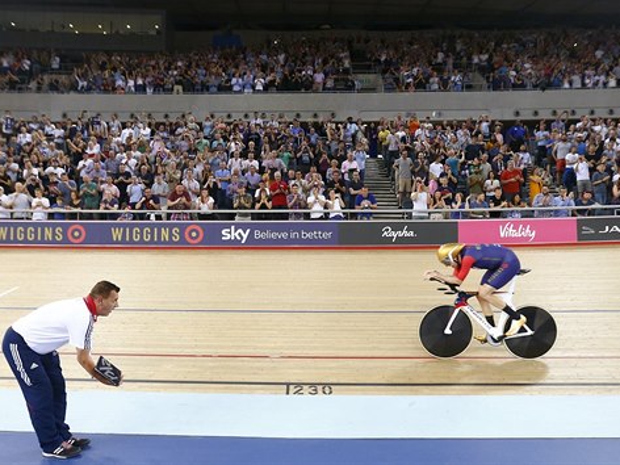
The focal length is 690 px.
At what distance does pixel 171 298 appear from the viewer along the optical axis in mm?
10332

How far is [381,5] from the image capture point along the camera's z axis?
91.5 feet

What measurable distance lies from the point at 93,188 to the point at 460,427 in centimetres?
1285

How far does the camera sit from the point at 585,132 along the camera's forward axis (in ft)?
60.6

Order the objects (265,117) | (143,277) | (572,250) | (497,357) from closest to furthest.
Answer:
(497,357) < (143,277) < (572,250) < (265,117)

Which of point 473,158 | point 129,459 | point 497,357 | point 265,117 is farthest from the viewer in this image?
point 265,117

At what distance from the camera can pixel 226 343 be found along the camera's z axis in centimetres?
791

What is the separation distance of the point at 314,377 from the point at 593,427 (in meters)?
2.55

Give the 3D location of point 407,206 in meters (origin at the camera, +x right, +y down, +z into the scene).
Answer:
(2.38, -0.62, 16.76)

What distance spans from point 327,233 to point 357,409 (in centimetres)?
1014

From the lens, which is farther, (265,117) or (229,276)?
(265,117)

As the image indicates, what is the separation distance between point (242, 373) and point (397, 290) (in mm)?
4422

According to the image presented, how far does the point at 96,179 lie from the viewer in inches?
664

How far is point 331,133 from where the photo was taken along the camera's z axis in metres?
19.2

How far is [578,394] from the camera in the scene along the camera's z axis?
20.0ft

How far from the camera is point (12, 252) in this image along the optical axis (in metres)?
15.4

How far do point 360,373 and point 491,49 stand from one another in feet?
68.0

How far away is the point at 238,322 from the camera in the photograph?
29.1 feet

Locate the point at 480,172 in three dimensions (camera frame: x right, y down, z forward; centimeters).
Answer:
(411, -145, 1663)

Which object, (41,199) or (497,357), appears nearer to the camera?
(497,357)

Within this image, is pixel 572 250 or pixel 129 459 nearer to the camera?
pixel 129 459

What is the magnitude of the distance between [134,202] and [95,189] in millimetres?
943

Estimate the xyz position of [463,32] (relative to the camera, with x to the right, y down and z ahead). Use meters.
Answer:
(6.25, -8.18, 28.11)
